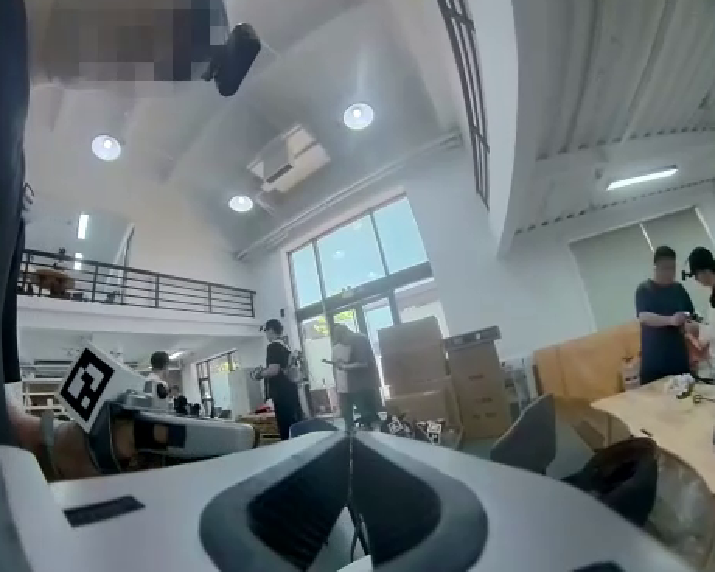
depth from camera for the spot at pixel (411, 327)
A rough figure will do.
The estimated depth of the spot at pixel (411, 327) from the camera is 2.84 metres.
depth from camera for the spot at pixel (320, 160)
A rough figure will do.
The estimated depth of the spot at pixel (320, 160) from the camera is 4.73 metres.
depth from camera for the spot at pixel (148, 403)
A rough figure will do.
The estimated depth of the spot at pixel (148, 403) from the camera is 0.16 metres.
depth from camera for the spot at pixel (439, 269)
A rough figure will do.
The estimated depth of the spot at pixel (439, 269) from the camera is 4.10 metres.
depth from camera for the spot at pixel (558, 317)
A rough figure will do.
The estimated depth of the spot at pixel (558, 317) from the camera is 2.96 metres.
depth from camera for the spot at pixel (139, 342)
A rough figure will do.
The estimated depth of the spot at pixel (139, 342) from the camera is 3.83 metres.
